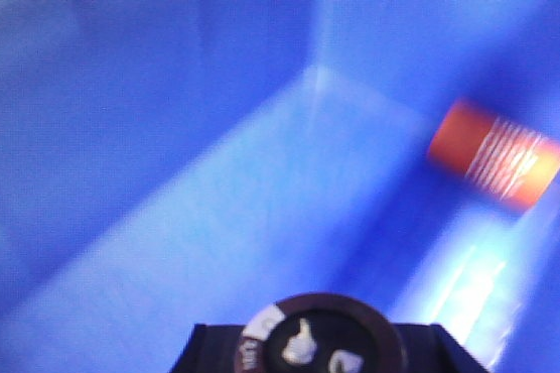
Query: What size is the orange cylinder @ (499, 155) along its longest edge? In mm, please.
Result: It comes to about 84 mm.
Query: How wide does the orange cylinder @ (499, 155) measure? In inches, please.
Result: 2.0 in, roughly.
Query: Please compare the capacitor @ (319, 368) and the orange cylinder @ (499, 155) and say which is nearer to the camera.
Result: Should be the capacitor.
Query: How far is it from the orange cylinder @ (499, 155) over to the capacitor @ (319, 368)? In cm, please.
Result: Straight line: 29.3 cm.
